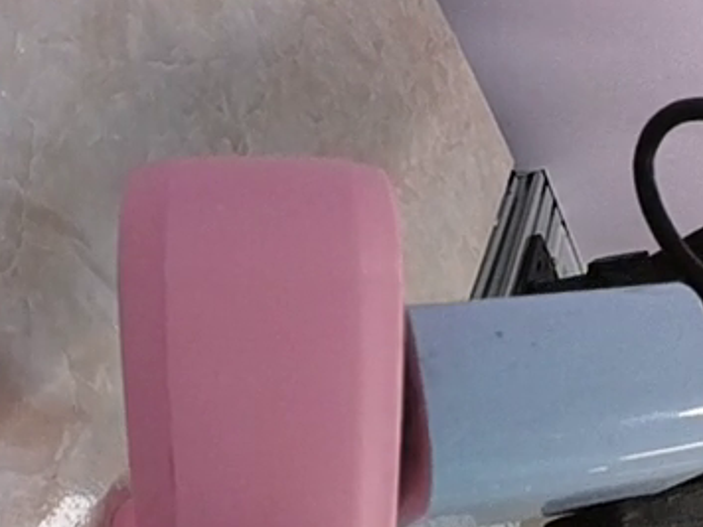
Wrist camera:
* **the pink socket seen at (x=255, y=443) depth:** 7.1 centimeters
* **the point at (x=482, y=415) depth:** 8.0 centimeters
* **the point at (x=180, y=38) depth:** 33.0 centimeters
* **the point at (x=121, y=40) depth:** 29.6 centimeters
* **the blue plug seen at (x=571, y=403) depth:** 8.2 centimeters
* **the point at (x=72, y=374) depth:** 24.3 centimeters
